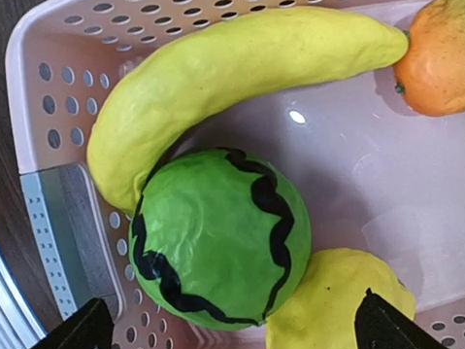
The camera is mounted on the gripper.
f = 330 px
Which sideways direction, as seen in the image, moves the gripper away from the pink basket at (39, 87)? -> right
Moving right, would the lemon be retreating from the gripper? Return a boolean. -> true
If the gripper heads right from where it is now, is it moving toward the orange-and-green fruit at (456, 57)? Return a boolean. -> true
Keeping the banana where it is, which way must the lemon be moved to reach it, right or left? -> left
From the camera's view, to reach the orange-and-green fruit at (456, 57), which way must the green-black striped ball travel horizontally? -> right
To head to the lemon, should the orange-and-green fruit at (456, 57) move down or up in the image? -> down
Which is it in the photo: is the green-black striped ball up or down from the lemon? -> up
